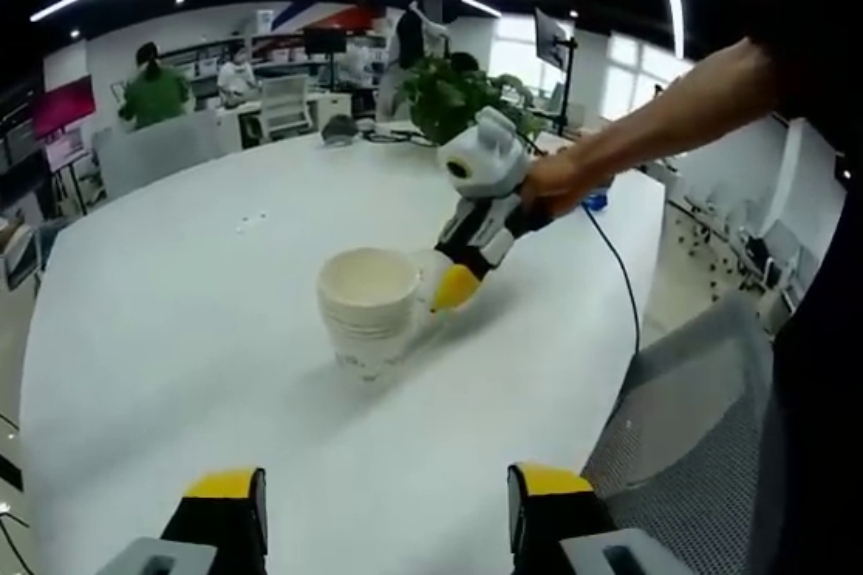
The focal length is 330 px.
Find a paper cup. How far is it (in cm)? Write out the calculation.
Position in the image: (368, 286)
Edge pixels: (319, 306), (412, 321)
Apparent size = √((412 - 319)² + (321 - 306)²) = 94 px
Real size ≈ 7.4 cm
Distance from the camera = focal length × real size / apparent size = 330 × 7.4 / 94 = 26.0 cm
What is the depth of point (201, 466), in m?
0.227
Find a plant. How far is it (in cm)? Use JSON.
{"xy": [447, 95], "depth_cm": 64.6}
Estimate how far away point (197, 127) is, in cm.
80.7
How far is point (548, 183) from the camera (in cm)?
29.2
